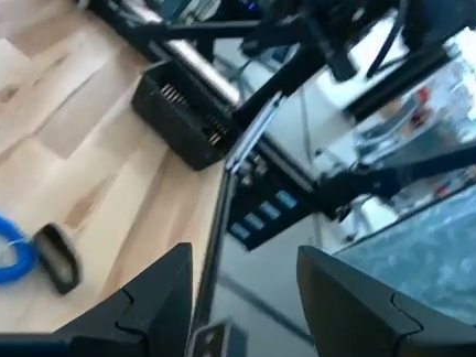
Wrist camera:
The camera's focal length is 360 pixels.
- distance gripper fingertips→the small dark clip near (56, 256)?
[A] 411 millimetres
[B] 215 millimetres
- [B] 215 millimetres
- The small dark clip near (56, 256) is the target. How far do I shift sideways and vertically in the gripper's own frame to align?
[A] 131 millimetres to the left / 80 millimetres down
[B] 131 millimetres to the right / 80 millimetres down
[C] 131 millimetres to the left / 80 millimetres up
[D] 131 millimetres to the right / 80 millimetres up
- [A] 131 millimetres to the left / 80 millimetres down
